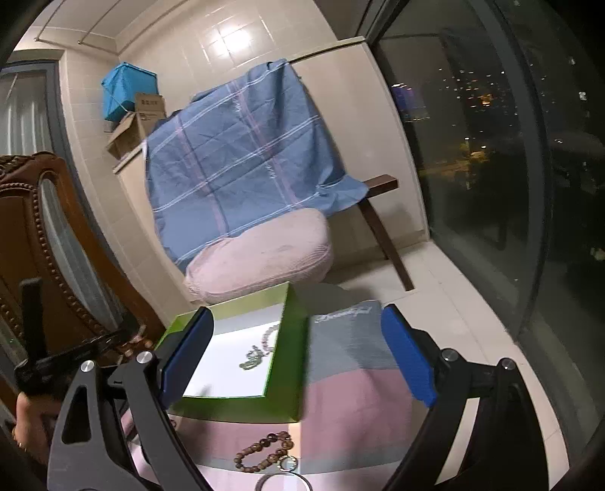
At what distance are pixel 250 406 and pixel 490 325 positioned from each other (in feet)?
2.595

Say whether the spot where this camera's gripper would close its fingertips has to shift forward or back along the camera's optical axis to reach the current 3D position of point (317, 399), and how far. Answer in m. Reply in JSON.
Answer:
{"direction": "forward", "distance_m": 0.102}

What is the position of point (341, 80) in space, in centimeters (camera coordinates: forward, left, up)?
(83.4, -18.8, 73.8)

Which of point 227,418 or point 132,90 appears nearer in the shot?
point 227,418

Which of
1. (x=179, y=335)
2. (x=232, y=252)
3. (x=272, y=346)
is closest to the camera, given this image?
(x=179, y=335)

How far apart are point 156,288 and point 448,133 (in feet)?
5.475

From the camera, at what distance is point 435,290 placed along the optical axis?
0.826 metres

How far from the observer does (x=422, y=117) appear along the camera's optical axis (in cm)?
76.4

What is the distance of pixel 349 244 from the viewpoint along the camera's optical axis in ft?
3.893

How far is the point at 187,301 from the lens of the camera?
146.1 cm

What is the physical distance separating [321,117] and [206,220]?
2.318ft

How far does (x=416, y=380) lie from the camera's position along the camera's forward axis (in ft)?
0.225

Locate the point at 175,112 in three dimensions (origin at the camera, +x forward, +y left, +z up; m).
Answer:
(1.088, 0.747, 0.805)

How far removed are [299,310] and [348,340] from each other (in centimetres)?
9.3

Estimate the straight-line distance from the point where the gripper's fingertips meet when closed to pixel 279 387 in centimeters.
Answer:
14.3

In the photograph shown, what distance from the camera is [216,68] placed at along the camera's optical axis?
3.777ft

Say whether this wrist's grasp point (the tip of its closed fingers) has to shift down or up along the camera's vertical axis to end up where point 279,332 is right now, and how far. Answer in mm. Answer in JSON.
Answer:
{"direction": "down", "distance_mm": 68}

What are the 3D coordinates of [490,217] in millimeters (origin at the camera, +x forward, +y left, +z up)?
(563, -620, 92)

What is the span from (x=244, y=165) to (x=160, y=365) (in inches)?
40.77

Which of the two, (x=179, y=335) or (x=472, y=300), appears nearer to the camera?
(x=179, y=335)

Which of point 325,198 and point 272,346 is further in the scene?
point 325,198

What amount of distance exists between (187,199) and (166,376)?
1125mm

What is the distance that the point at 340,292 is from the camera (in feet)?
2.583

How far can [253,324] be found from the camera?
40.7 cm

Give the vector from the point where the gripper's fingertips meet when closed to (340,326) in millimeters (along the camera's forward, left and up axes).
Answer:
(196, -59, -83)

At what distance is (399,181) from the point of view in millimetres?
1015

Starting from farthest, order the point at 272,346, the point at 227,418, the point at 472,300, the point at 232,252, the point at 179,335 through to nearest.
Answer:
the point at 472,300 > the point at 232,252 > the point at 272,346 > the point at 227,418 > the point at 179,335
